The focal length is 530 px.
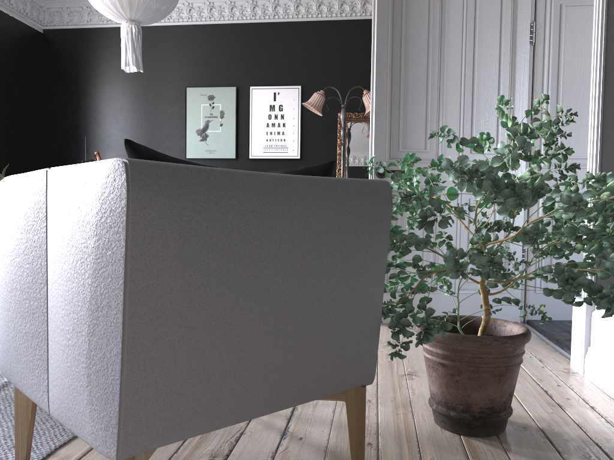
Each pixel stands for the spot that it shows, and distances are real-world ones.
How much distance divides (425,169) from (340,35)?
21.2ft

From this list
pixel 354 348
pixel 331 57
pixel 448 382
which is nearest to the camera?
pixel 354 348

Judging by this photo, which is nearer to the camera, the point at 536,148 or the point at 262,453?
the point at 262,453

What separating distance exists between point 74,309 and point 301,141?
6943mm

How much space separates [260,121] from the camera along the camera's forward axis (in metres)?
7.82

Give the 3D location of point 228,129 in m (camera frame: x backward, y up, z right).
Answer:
(-7.89, 1.65, -1.16)

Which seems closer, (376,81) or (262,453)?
(262,453)

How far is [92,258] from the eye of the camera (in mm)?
963

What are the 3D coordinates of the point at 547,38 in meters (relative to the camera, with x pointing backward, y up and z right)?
(-3.52, 1.34, 1.59)

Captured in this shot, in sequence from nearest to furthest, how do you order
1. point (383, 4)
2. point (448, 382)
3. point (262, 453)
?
point (262, 453) → point (448, 382) → point (383, 4)

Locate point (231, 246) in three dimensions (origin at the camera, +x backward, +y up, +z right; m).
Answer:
(-1.03, -0.01, -0.15)

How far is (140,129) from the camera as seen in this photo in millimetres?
8124

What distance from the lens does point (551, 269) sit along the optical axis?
1.41 meters

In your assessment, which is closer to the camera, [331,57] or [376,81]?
[376,81]

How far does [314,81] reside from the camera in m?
7.75

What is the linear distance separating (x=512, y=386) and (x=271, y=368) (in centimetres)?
96

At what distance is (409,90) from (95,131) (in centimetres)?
623

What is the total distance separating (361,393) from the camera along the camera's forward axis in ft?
4.60

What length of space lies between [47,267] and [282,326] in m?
0.54

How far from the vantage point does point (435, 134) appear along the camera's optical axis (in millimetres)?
1580

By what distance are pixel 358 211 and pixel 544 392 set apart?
1424 millimetres

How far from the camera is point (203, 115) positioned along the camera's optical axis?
7.94 meters

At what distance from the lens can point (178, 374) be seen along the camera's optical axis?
992 millimetres
